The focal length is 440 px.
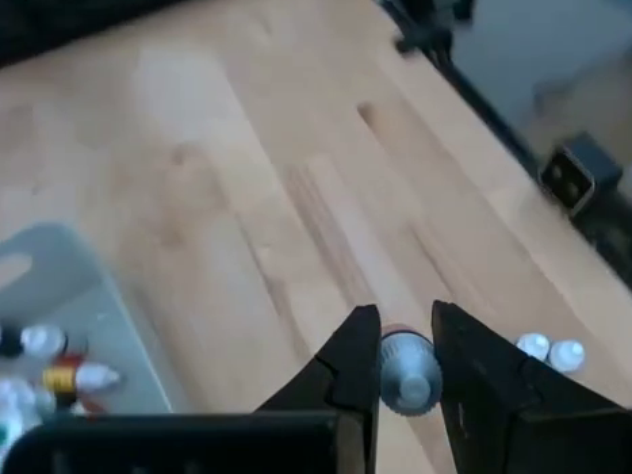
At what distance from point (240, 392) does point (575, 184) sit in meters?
0.277

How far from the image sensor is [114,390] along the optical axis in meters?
0.321

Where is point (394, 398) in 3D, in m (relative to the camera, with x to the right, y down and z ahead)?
(0.016, 0.032, 0.085)

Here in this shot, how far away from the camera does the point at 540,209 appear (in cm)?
33.0

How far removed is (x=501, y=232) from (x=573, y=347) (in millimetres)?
109

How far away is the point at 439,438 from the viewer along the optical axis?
0.271m

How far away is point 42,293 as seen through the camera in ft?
1.060

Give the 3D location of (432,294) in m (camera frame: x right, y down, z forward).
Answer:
(0.086, 0.042, 0.314)

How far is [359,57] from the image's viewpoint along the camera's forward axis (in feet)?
1.449

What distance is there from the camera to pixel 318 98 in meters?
0.424

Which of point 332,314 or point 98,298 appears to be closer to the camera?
point 332,314

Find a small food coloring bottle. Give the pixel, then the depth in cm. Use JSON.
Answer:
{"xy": [403, 373], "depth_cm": 8.4}

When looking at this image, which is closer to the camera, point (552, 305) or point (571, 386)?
point (571, 386)

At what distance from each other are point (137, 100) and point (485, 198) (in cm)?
35.3

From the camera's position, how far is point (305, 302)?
329 mm

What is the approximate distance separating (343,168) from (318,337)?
14.8cm

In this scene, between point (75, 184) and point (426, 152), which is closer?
point (426, 152)

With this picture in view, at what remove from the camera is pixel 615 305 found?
11.33 inches
